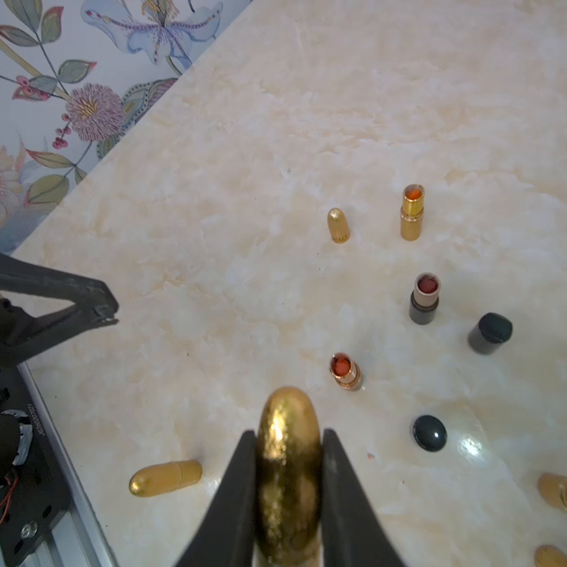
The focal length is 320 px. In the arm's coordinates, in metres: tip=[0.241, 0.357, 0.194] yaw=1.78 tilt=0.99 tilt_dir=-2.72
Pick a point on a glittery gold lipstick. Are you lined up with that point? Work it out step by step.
Glittery gold lipstick: at (288, 471)
Going straight down, the gripper lands at: (290, 452)
Gap right in the picture: about 0.004 m
Gap up in the picture: about -0.004 m
Picture right, in the arm's axes = (cos(yaw), sin(yaw)) = (cos(1.78), sin(1.78)) = (-0.208, 0.978)
Picture up, in the arm's axes = (-sin(yaw), cos(yaw)) = (-0.978, -0.208)
Move = gap right * picture right + gap up * picture up = 0.004 * (-0.208, 0.978) + (-0.004) * (-0.978, -0.208) = (0.003, 0.005) m
New position = tip + move = (0.241, 0.357) + (0.003, 0.005) = (0.244, 0.362) m
Distance to move = sqrt(0.003^2 + 0.005^2) = 0.006 m
Lined up (within 0.02 m)? 0.006 < 0.02, so yes
